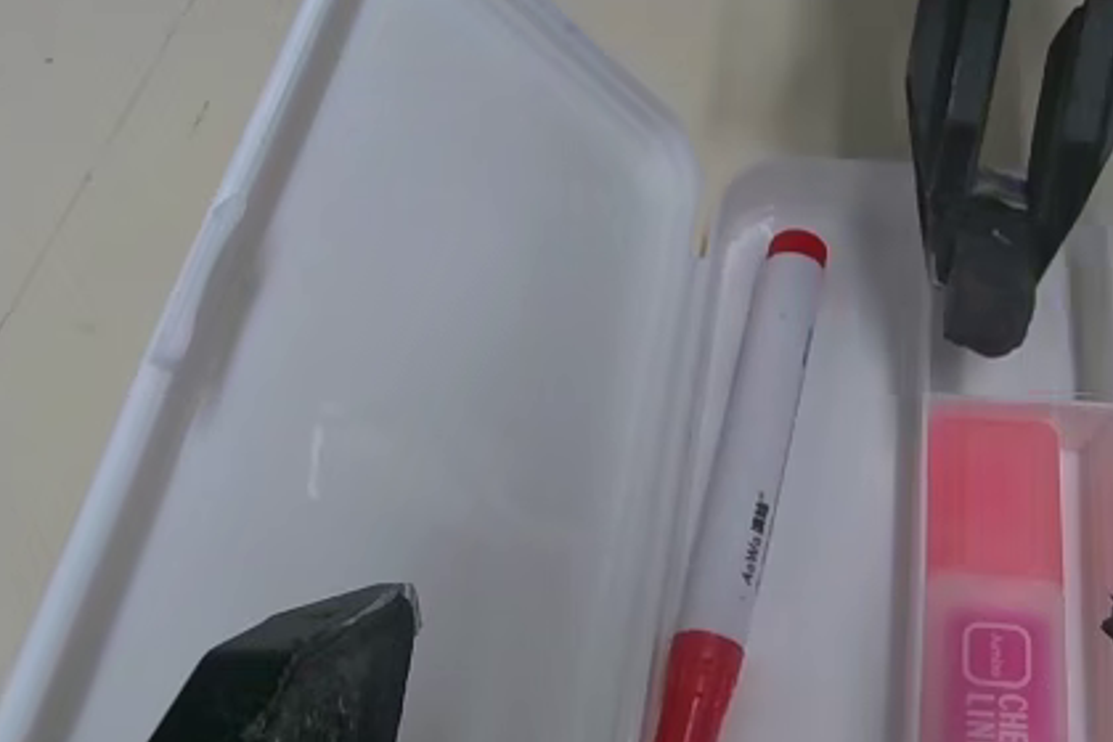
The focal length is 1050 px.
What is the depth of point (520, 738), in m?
0.180
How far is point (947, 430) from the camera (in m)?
0.209
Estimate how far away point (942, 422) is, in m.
0.209
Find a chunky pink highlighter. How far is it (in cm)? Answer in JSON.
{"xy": [997, 698], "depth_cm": 18.4}
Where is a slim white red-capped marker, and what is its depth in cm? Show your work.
Location: (732, 528)
Edge pixels: (701, 518), (770, 535)
Size in pixels = √((770 − 701)² + (535 − 518)²) = 71 px
Real size ≈ 1.4 cm
Distance from the camera = focal length × real size ÷ size in pixels = 1050 × 1.4 ÷ 71 = 20.7 cm
